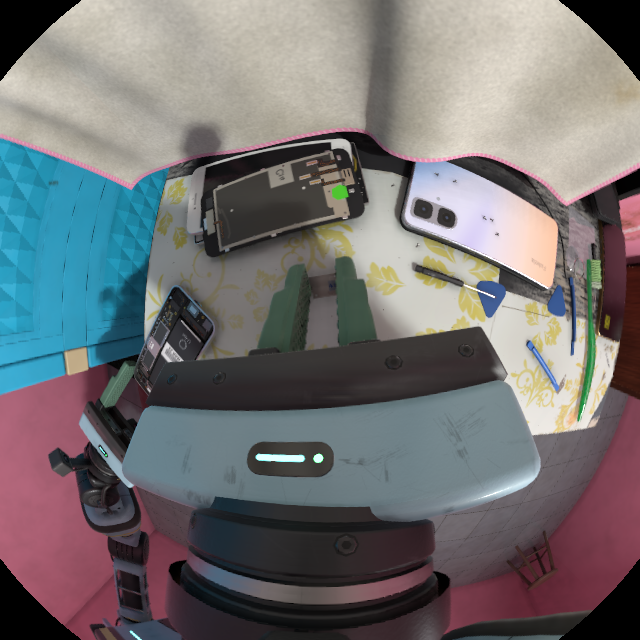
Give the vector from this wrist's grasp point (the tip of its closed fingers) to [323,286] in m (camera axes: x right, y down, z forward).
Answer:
(0.000, 0.007, 0.006)

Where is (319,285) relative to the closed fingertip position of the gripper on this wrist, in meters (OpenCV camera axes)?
(-0.002, 0.006, 0.006)

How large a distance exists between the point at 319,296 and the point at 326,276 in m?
0.014

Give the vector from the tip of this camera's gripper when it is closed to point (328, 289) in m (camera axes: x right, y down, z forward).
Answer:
(0.004, 0.009, 0.006)

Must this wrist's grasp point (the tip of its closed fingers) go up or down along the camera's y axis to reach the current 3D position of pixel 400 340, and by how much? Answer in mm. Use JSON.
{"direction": "down", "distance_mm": 35}

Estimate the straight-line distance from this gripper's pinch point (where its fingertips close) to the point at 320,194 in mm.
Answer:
69

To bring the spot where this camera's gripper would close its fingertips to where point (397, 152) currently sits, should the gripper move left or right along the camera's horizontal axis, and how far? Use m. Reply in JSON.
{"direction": "right", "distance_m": 0.053}

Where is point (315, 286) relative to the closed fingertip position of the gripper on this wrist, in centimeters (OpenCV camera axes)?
(-0.5, 0.7, 0.7)

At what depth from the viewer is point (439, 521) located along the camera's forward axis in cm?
91.1

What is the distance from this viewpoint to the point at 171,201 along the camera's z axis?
0.664 feet

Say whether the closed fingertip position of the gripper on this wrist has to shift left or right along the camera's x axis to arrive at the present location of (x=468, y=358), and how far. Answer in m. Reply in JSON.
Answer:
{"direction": "right", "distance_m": 0.037}

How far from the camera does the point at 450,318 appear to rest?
6.94 inches

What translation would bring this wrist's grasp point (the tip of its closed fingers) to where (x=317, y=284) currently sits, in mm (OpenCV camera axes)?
(-3, 6, 6)

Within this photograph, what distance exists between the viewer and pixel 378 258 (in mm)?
180

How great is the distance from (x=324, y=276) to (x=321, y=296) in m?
0.013

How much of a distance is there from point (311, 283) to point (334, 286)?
0.050 ft

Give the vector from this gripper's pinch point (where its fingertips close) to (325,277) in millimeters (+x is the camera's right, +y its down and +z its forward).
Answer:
(2, 1, 5)

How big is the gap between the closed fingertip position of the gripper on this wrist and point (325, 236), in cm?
5.1

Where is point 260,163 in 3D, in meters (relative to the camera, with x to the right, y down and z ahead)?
(-0.052, -0.136, 0.174)

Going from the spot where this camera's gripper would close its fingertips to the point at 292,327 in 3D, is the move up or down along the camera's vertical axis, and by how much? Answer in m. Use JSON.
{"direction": "down", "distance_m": 0.032}
